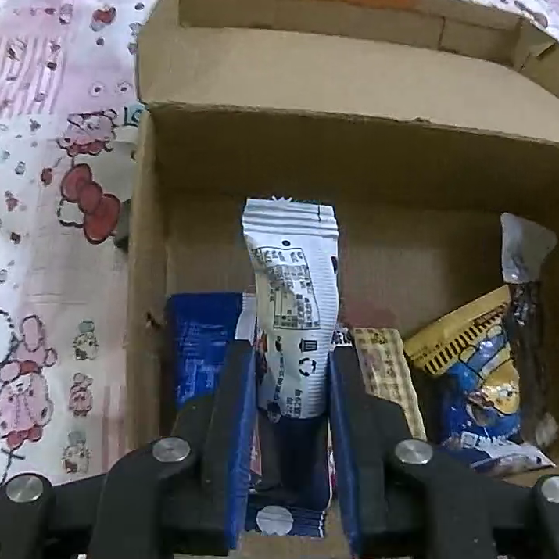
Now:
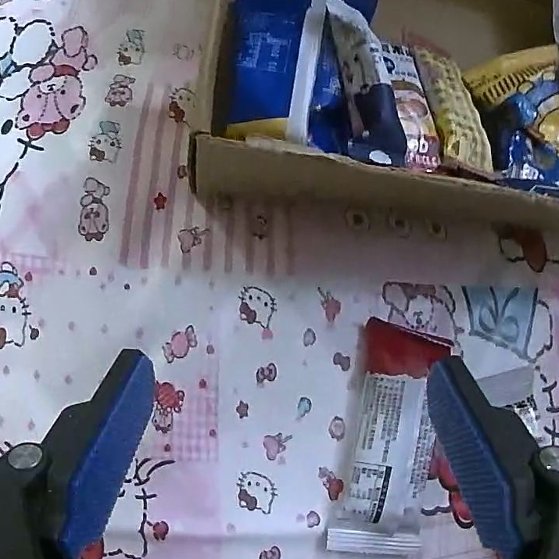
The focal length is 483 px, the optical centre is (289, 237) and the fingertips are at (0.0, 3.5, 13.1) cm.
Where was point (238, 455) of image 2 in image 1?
out of view
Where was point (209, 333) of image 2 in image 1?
out of view
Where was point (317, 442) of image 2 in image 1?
out of view
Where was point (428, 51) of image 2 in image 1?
[368, 329]
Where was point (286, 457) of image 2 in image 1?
out of view
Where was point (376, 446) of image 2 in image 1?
out of view
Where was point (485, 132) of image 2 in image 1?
[423, 412]
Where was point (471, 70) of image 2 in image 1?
[413, 339]
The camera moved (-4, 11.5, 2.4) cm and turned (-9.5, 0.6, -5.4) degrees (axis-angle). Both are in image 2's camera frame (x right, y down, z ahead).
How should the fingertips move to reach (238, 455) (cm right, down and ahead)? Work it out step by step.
Match in image 1: out of view, so can't triangulate
Depth by eye ≈ 18.8 cm
Right of the camera ≈ -2.1 cm
Down from the camera ≈ 9.2 cm
Offset = (right, down, depth) − fingertips = (-2.1, 9.2, 18.8) − (0.0, 3.5, 13.1) = (-2.1, 5.7, 5.7) cm
If I closed now, would that point be between the fingertips? no
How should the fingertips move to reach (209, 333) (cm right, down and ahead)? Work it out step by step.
Match in image 1: out of view, so can't triangulate
Depth by eye ≈ 20.4 cm
Right of the camera = (x − centre x) × depth ÷ focal length = (209 − 289) × 20.4 ÷ 483 = -3.4 cm
Down from the camera = (y − centre y) × depth ÷ focal length = (333 − 237) × 20.4 ÷ 483 = 4.1 cm
Offset = (right, down, depth) − fingertips = (-3.4, 4.1, 20.4) − (0.0, 3.5, 13.1) = (-3.4, 0.6, 7.3) cm
If I closed now, would that point be between the fingertips? no
